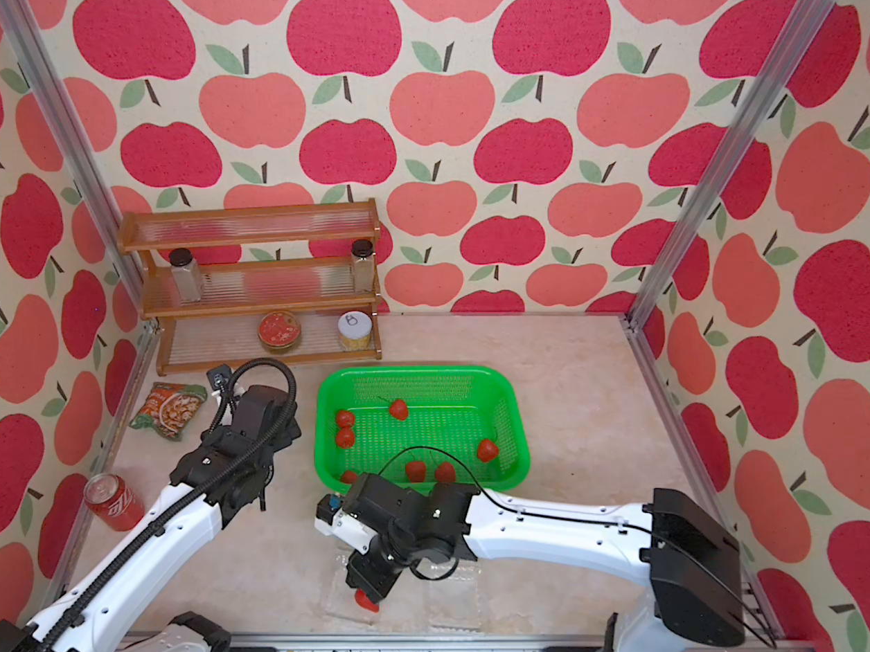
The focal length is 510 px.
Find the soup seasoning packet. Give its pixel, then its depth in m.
(170, 408), 1.042 m
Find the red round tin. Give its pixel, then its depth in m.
(278, 332), 1.140 m
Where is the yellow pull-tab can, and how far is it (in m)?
(355, 328), 1.125 m
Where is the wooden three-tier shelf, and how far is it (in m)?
(259, 284), 1.184 m
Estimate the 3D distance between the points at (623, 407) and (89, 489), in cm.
103.3
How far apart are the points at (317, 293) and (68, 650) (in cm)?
90.1
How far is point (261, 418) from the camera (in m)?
0.59
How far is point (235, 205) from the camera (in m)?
1.05
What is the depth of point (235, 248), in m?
1.12
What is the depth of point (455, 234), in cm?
110.7
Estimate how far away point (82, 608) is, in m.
0.43
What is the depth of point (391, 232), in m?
1.10
